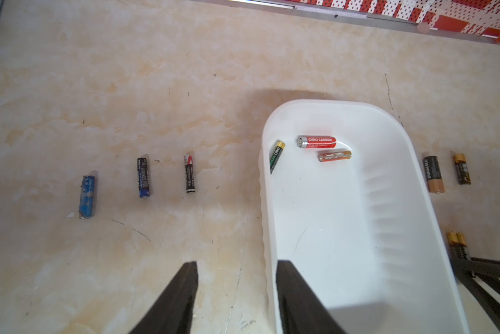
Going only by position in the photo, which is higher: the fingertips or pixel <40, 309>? the fingertips
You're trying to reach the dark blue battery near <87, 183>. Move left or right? left
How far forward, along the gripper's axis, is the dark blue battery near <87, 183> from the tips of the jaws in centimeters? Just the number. 10.9
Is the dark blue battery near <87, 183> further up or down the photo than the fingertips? up
